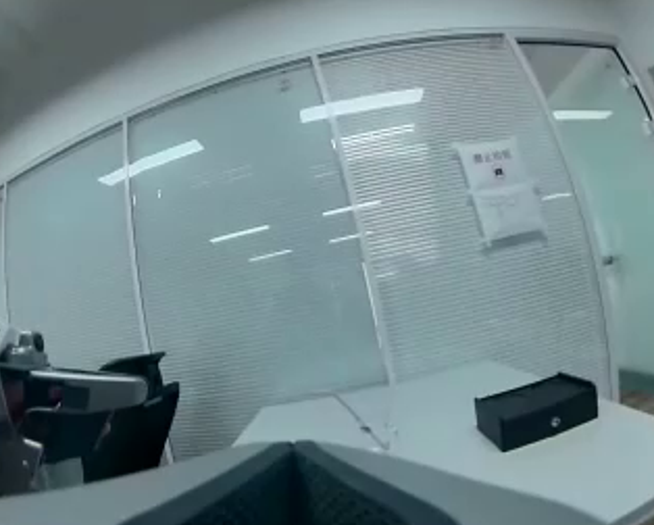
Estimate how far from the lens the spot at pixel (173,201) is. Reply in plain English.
Maybe 1.4 m.
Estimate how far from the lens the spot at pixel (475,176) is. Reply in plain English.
Maybe 1.4 m.
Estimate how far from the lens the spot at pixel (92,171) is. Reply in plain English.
Maybe 1.5 m.
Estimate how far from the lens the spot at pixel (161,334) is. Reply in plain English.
Maybe 1.3 m.
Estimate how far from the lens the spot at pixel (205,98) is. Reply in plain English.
Maybe 1.5 m.
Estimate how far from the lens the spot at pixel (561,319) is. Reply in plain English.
Maybe 1.3 m.
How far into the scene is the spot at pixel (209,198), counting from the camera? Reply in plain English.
It's roughly 1.4 m from the lens.
